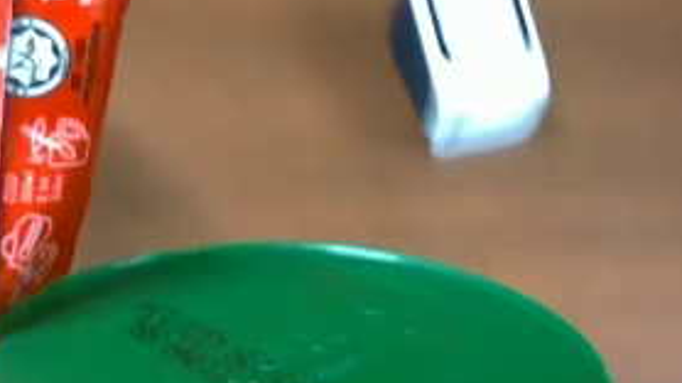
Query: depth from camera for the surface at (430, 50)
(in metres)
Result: 0.544 metres
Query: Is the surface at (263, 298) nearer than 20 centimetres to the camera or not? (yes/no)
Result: yes
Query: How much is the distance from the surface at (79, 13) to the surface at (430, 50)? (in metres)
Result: 0.469 metres
